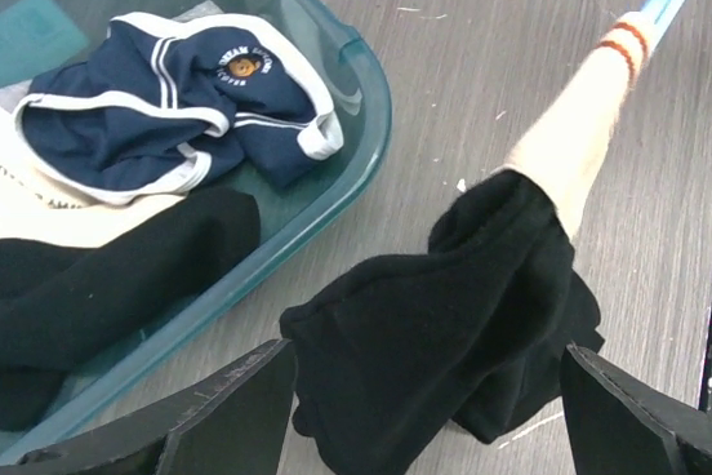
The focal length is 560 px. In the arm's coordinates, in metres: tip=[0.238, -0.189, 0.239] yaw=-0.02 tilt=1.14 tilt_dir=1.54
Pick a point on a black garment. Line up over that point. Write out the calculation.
Black garment: pixel (44, 301)
Where the gripper would land: (423, 408)
Offset right in the picture ≈ -0.198 m
Offset up in the picture ≈ 0.049 m
Picture right, in the arm's axes = (cos(yaw), sin(yaw)) = (cos(-0.02), sin(-0.02)) = (1.000, -0.020)
Picture up, in the arm's axes = (-sin(yaw), cos(yaw)) = (0.020, 1.000)
Move = offset right × picture right + offset up × picture up = -0.198 × (1.000, -0.020) + 0.049 × (0.020, 1.000) = (-0.197, 0.053) m
Goal = tip + move = (0.238, -0.189) + (-0.197, 0.053) = (0.041, -0.136) m
Length of the move = √((-0.197)² + 0.053²) = 0.204 m
Lined up to begin with (within 0.02 m)? 0.204 ≥ 0.02, so no
